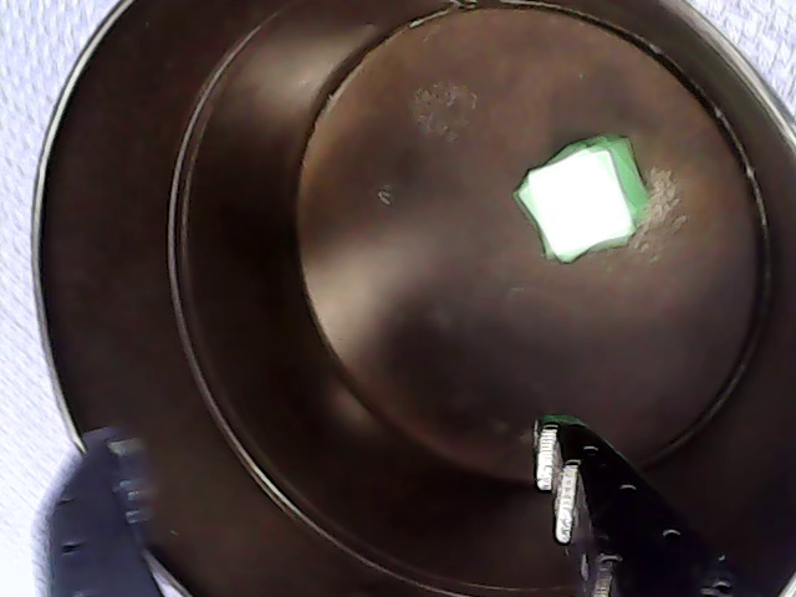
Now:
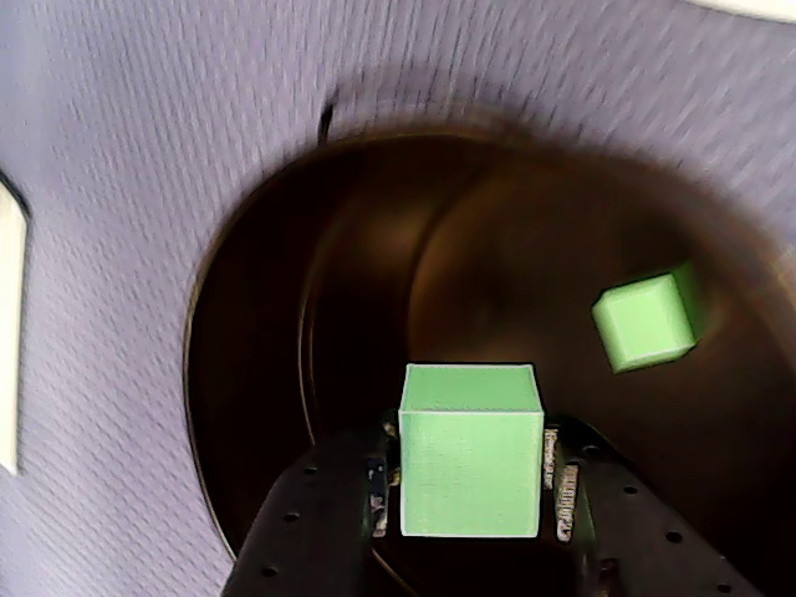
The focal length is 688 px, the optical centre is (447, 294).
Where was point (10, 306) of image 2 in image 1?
out of view
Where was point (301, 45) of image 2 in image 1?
out of view
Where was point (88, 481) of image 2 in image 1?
out of view
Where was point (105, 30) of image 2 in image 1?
out of view
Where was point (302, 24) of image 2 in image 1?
out of view
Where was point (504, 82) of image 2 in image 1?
out of view
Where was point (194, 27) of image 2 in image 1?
out of view
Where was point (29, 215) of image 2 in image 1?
out of view
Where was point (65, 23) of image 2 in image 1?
out of view
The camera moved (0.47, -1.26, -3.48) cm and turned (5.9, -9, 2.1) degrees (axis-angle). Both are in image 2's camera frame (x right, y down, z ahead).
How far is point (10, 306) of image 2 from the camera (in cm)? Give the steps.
Match in image 1: out of view, so can't triangulate
Estimated depth ≈ 32.8 cm
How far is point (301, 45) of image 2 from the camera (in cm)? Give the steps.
Match in image 1: out of view, so can't triangulate
Estimated depth ≈ 23.7 cm
